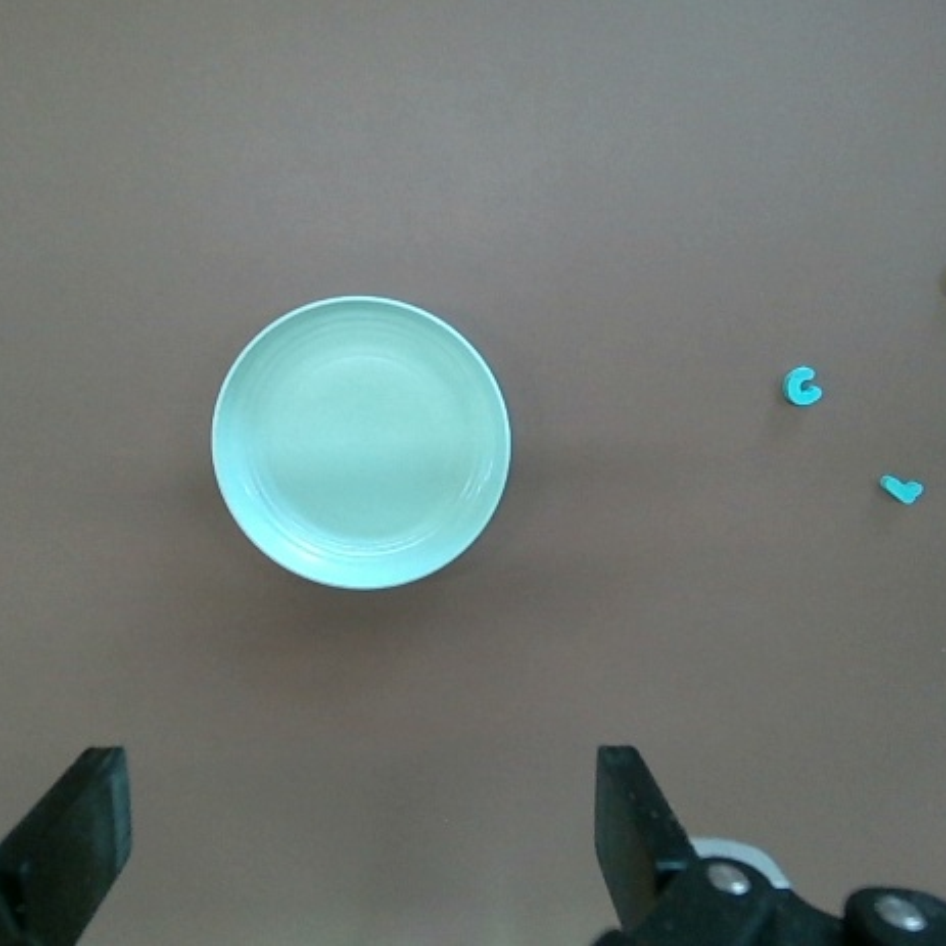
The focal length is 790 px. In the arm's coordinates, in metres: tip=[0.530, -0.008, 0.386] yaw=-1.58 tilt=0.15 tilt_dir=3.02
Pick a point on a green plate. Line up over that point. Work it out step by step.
Green plate: pixel (360, 419)
Where the gripper would land: (408, 423)
Gap right in the picture ≈ -0.032 m
Gap up in the picture ≈ 0.004 m
Picture right, in the arm's axes = (cos(yaw), sin(yaw)) = (cos(-1.58), sin(-1.58)) = (-0.009, -1.000)
Picture up, in the arm's axes = (-sin(yaw), cos(yaw)) = (1.000, -0.009)
Move = gap right × picture right + gap up × picture up = -0.032 × (-0.009, -1.000) + 0.004 × (1.000, -0.009) = (0.004, 0.032) m
New position = tip + move = (0.530, -0.008) + (0.004, 0.032) = (0.534, 0.024) m
Distance to move = √(0.004² + 0.032²) = 0.032 m
Lined up before moving (within 0.02 m)? 0.032 ≥ 0.02, so no
